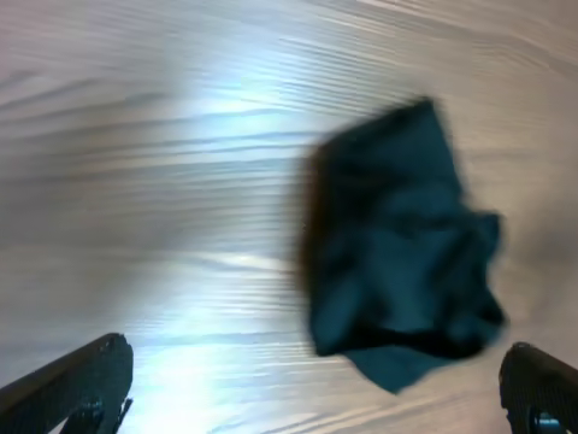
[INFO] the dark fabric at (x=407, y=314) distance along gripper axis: 15.7 cm
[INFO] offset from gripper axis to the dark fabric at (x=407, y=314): right: 6.4 cm / down: 11.7 cm
